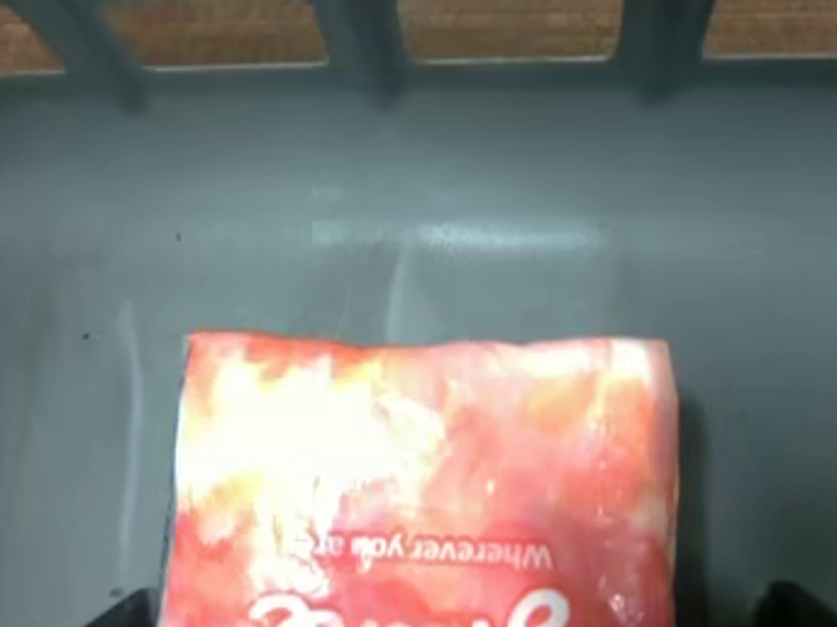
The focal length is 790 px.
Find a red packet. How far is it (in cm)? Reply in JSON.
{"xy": [416, 618], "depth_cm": 8.0}
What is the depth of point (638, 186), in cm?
10.6
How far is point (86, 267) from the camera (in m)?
0.112
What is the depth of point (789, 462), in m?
0.098
